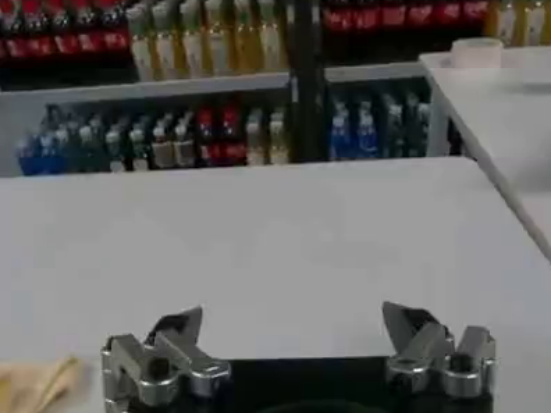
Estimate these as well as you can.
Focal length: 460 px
the spot at column 280, row 205/the spot at column 144, row 0 farther from lens: the spot at column 144, row 0
the spot at column 533, row 27 z-depth: 1.2 m
the spot at column 306, row 59 camera distance: 1.2 m
Euclidean the spot at column 157, row 88–the spot at column 280, row 205: 0.9 m
the spot at column 157, row 88 observed depth: 1.3 m
